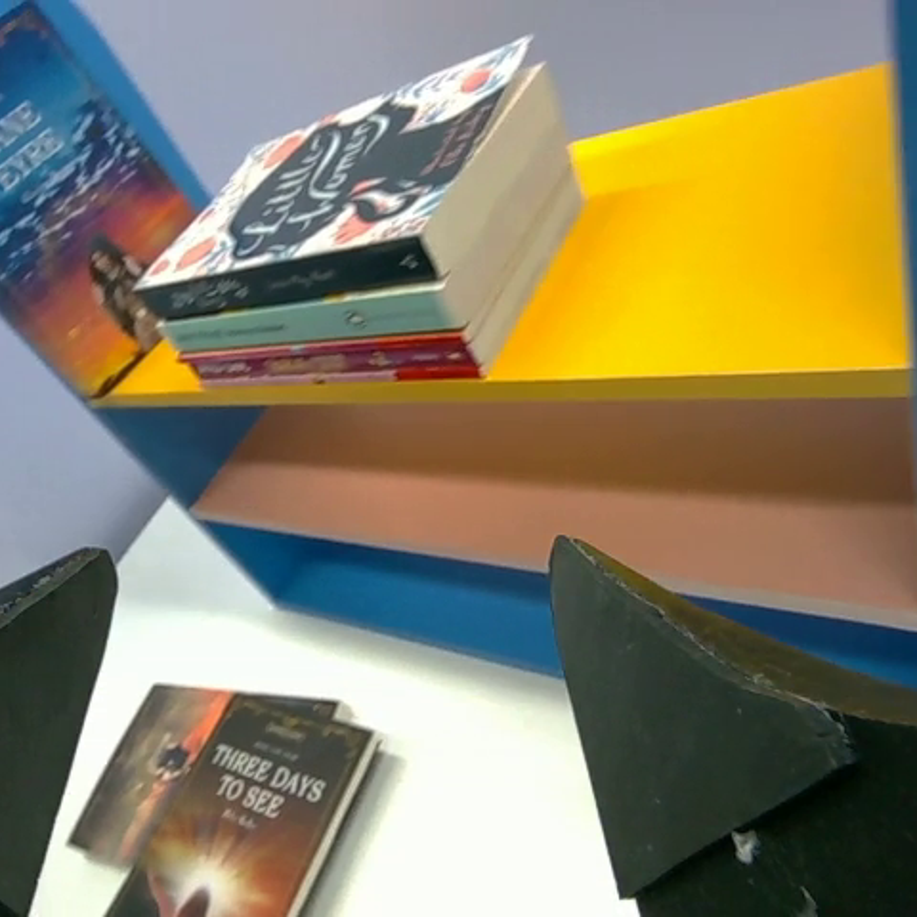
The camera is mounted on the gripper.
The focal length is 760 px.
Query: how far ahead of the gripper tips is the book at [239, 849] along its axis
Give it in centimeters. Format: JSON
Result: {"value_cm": 4.4}
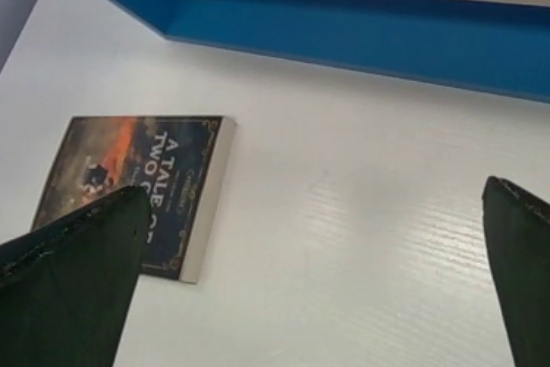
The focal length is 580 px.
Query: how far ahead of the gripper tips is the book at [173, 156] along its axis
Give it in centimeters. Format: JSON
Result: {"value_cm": 22.6}
